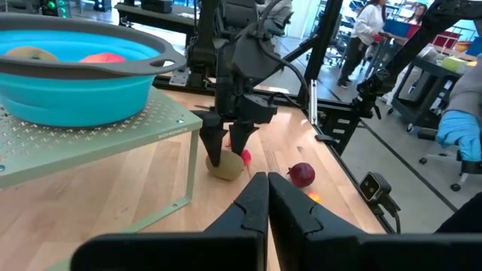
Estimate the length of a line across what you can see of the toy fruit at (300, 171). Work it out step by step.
Actual span: about 4.6 cm
Endpoints: (296, 164), (307, 185)
Span in the image = sqrt((307 - 296)^2 + (185 - 164)^2) = 24 px
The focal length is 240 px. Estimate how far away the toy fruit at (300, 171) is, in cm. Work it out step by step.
Depth = focal length * actual span / span in the image = 240 * 4.6 / 24 = 46.0 cm
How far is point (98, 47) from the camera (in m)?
0.33
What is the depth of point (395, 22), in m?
3.69
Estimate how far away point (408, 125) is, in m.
3.51
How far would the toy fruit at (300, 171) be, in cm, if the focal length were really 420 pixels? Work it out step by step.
Depth = focal length * actual span / span in the image = 420 * 4.6 / 24 = 80.5 cm
